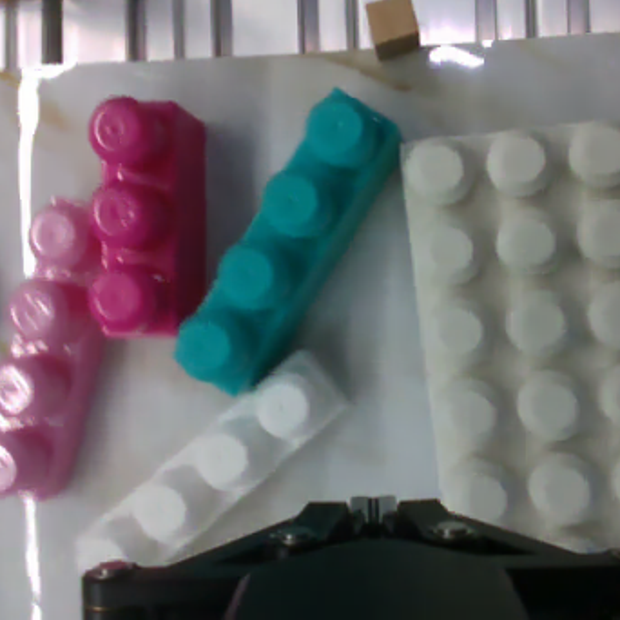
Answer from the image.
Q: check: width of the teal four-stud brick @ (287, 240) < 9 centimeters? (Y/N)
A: Y
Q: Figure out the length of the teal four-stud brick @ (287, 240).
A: I'd guess 12.0 centimeters.
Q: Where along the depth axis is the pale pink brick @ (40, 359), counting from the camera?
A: Looks like 34.1 centimeters.
